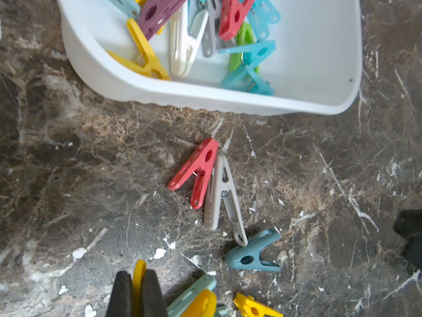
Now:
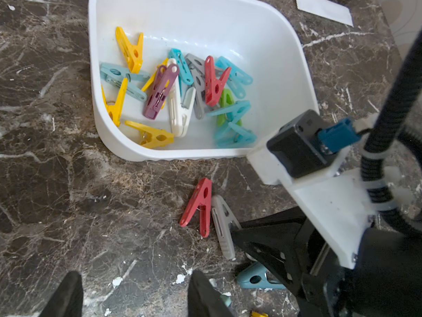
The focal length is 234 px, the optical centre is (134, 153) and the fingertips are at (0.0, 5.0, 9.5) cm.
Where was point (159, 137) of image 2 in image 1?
[153, 72]
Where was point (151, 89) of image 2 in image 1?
out of view
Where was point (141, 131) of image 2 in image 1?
[127, 60]
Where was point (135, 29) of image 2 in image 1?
out of view
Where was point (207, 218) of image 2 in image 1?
[203, 186]
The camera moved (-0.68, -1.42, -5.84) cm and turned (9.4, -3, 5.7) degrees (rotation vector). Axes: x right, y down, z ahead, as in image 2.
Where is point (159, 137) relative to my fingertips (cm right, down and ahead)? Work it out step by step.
Match in image 1: (153, 72)
Lens distortion: small, but non-square pixels can throw off triangulation
Estimated depth: about 24.2 cm
Right of the camera: about 2.7 cm
Down from the camera: about -1.5 cm
Offset = (right, down, depth) - fingertips = (2.7, -1.5, 24.2) - (0.0, 5.0, 9.5) = (2.7, -6.5, 14.7) cm
Would the fingertips close on that exact spot? no
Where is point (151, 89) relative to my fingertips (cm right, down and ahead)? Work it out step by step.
Match in image 1: out of view, so can't triangulate
Estimated depth: about 25.3 cm
Right of the camera: about 1.8 cm
Down from the camera: about -6.5 cm
Offset = (right, down, depth) - fingertips = (1.8, -6.5, 25.3) - (0.0, 5.0, 9.5) = (1.8, -11.5, 15.8) cm
Would the fingertips close on that exact spot? no
